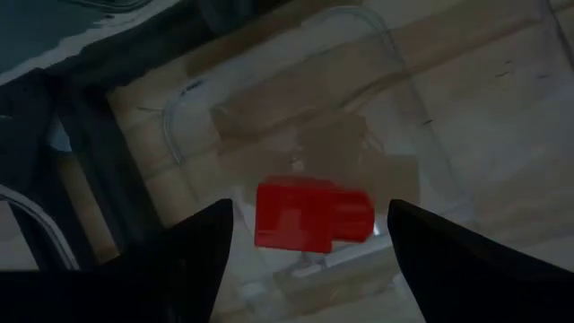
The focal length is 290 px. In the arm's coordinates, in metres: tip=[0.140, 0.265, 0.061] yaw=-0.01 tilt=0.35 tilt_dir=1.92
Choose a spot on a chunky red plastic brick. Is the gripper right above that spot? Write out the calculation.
Chunky red plastic brick: at (313, 213)
Spot straight below the gripper: (319, 201)
Gap right in the picture ≈ -0.003 m
Gap up in the picture ≈ -0.006 m
Picture right, in the arm's axes = (cos(yaw), sin(yaw)) = (cos(-0.01), sin(-0.01)) = (1.000, -0.010)
Picture up, in the arm's axes = (-sin(yaw), cos(yaw)) = (0.010, 1.000)
Move = gap right · picture right + gap up · picture up = -0.003 · (1.000, -0.010) + (-0.006) · (0.010, 1.000) = (-0.003, -0.006) m
New position = tip + move = (0.140, 0.265) + (-0.003, -0.006) = (0.137, 0.259) m
Distance to move = √((-0.003)² + (-0.006)²) = 0.007 m
Lined up (within 0.02 m)? 0.007 < 0.02, so yes
